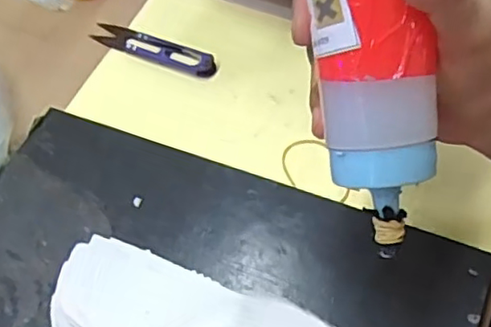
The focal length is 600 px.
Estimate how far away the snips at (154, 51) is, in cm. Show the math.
Opposite edges: (94, 34), (216, 73)
Physical size ≈ 9.6 cm
Size in pixels = sqrt((216 - 94)^2 + (73 - 34)^2) = 128 px
Distance from the camera = focal length * physical size / size in pixels = 600 * 9.6 / 128 = 45.0 cm
